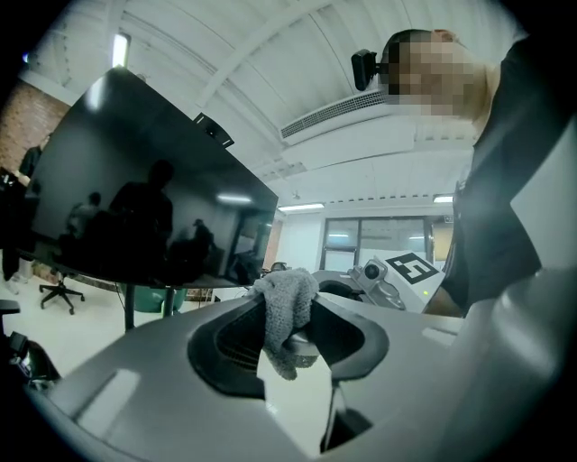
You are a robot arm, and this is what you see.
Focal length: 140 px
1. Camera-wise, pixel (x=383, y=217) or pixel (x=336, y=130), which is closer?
pixel (x=336, y=130)
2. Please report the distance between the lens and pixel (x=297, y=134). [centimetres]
147
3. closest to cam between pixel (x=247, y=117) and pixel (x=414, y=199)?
pixel (x=247, y=117)
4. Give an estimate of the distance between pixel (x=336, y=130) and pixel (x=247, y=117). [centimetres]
126
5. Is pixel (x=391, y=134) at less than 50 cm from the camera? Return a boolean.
False
